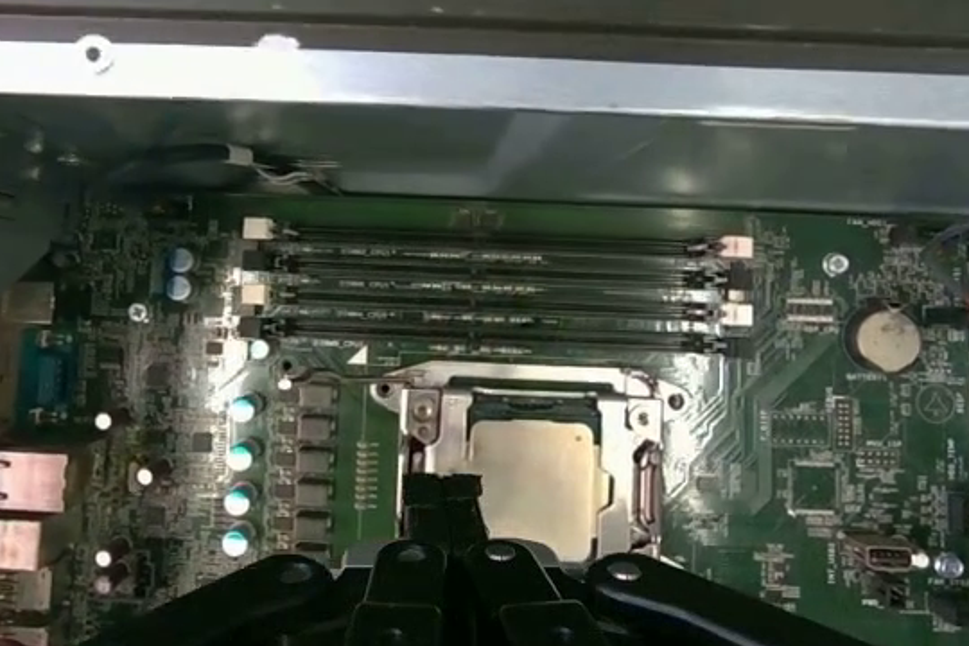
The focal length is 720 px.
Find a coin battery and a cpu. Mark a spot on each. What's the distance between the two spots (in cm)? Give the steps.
Coin battery: pixel (885, 338), depth ≈ 22.4 cm
Cpu: pixel (537, 476), depth ≈ 22.0 cm
Offset across the image ≈ 11.9 cm
Depth offset = 22.4 − 22.0 = 0.4 cm
Distance = √(offset across the image² + depth offset²) = √(11.9² + 0.4²) = 11.9 cm
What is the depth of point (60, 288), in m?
0.22
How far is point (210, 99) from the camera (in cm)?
8.8
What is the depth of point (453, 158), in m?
0.18
